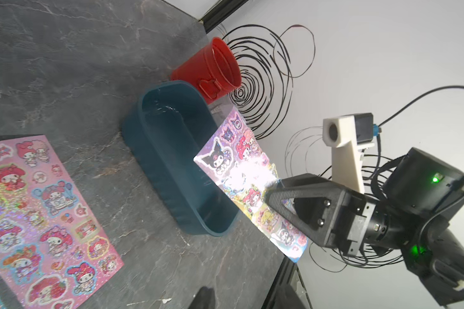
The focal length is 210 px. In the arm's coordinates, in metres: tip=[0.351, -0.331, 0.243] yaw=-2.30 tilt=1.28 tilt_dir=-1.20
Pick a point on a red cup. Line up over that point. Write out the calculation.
Red cup: pixel (211, 71)
Going straight down, the gripper lands at: (42, 306)
Error right in the picture ≈ 0.077 m
Error up in the picture ≈ 0.352 m
Picture right, in the arm's axes = (cos(yaw), sin(yaw)) = (cos(-2.30), sin(-2.30)) = (-0.666, -0.746)
Picture up, in the arm's axes = (-sin(yaw), cos(yaw)) = (0.746, -0.666)
Move = error right × picture right + error up × picture up = 0.077 × (-0.666, -0.746) + 0.352 × (0.746, -0.666) = (0.211, -0.292) m
Target = tip + move = (0.351, -0.331) + (0.211, -0.292) = (0.562, -0.623) m
Length of the move = √(0.211² + (-0.292)²) = 0.360 m
Lined up before moving (within 0.02 m)? 0.360 ≥ 0.02, so no
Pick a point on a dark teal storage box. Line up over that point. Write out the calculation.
Dark teal storage box: pixel (169, 127)
Going straight down, the gripper lands at: (42, 306)
Error right in the picture ≈ 0.077 m
Error up in the picture ≈ 0.271 m
Picture right, in the arm's axes = (cos(yaw), sin(yaw)) = (cos(-2.30), sin(-2.30)) = (-0.666, -0.746)
Picture up, in the arm's axes = (-sin(yaw), cos(yaw)) = (0.746, -0.666)
Move = error right × picture right + error up × picture up = 0.077 × (-0.666, -0.746) + 0.271 × (0.746, -0.666) = (0.151, -0.238) m
Target = tip + move = (0.351, -0.331) + (0.151, -0.238) = (0.502, -0.569) m
Length of the move = √(0.151² + (-0.238)²) = 0.282 m
Lined up before moving (within 0.02 m)? 0.282 ≥ 0.02, so no
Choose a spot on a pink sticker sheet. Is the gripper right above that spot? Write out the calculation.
Pink sticker sheet: pixel (14, 200)
Going straight down, the gripper lands at: (42, 306)
Error right in the picture ≈ -0.057 m
Error up in the picture ≈ 0.080 m
Picture right, in the arm's axes = (cos(yaw), sin(yaw)) = (cos(-2.30), sin(-2.30)) = (-0.666, -0.746)
Picture up, in the arm's axes = (-sin(yaw), cos(yaw)) = (0.746, -0.666)
Move = error right × picture right + error up × picture up = -0.057 × (-0.666, -0.746) + 0.080 × (0.746, -0.666) = (0.098, -0.011) m
Target = tip + move = (0.351, -0.331) + (0.098, -0.011) = (0.449, -0.342) m
Length of the move = √(0.098² + (-0.011)²) = 0.099 m
Lined up (within 0.02 m)? 0.099 ≥ 0.02, so no
